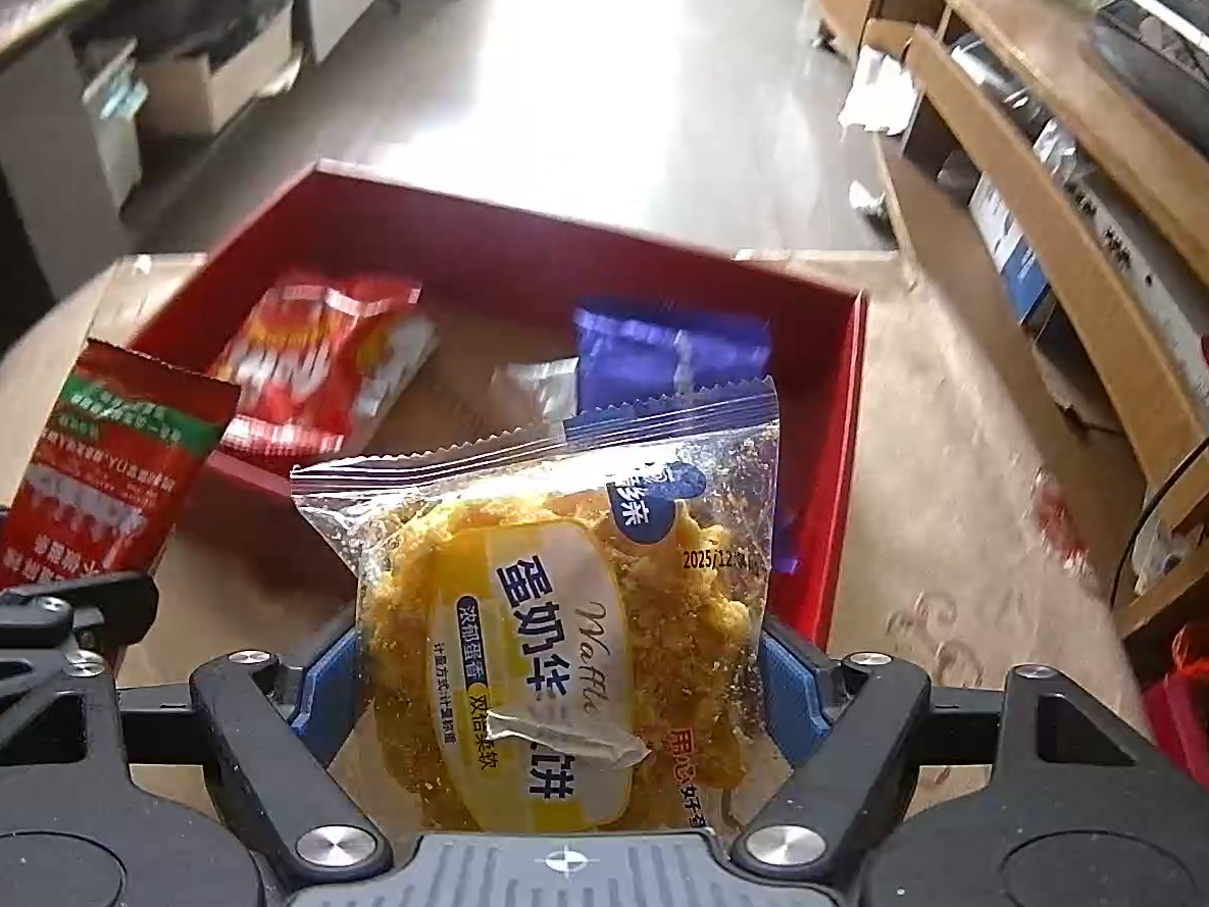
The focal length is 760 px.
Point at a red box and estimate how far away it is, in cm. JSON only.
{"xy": [491, 260], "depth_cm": 35.1}
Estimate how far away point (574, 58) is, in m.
1.24
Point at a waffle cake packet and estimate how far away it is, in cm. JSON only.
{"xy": [564, 587], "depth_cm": 11.1}
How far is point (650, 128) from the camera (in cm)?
108.2
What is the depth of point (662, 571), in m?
0.11
